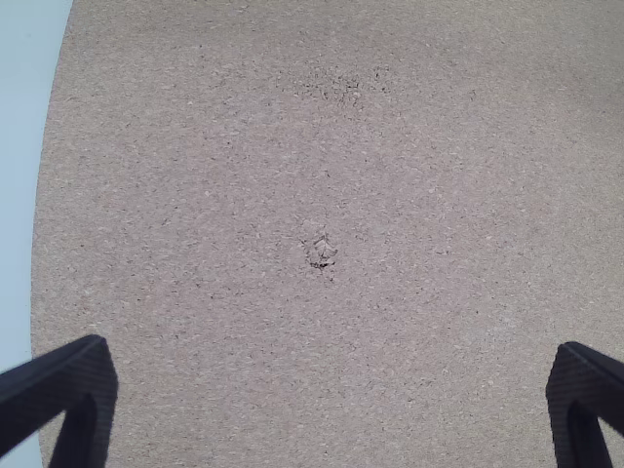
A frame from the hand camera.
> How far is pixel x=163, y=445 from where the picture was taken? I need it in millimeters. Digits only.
190
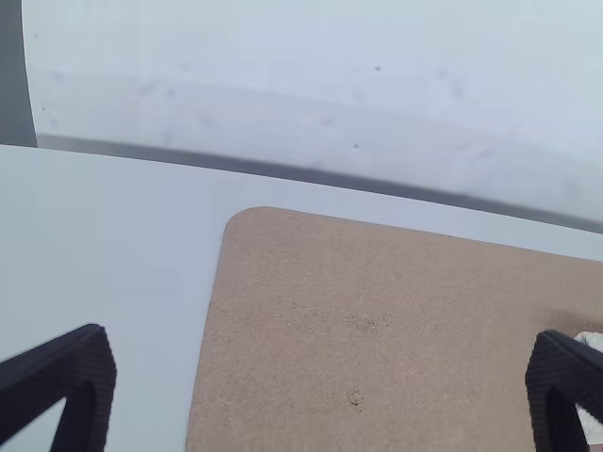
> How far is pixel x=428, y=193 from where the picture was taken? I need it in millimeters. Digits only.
742
